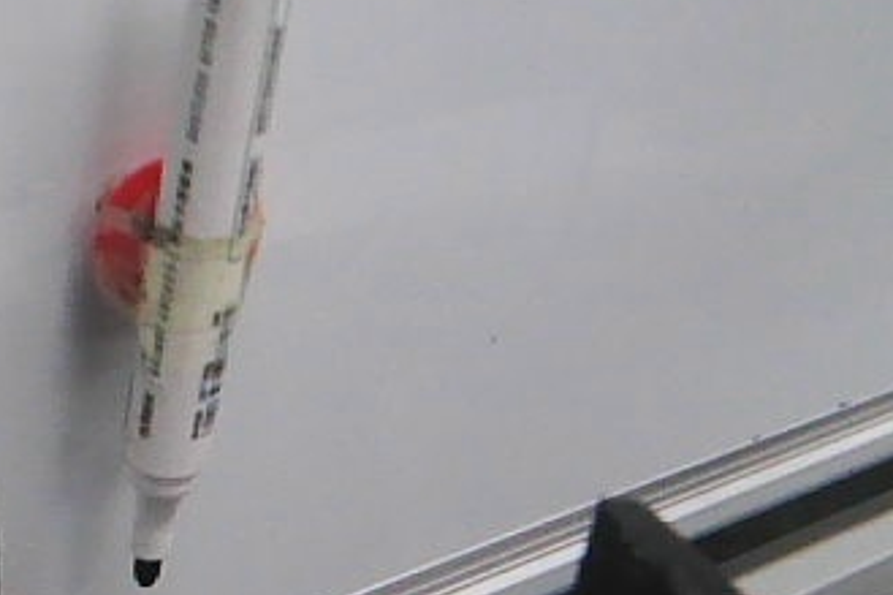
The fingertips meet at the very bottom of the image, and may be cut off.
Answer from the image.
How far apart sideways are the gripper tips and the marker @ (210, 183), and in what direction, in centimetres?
1.0 centimetres to the left or so.

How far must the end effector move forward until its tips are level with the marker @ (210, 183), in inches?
3.6 inches in the pointing direction.

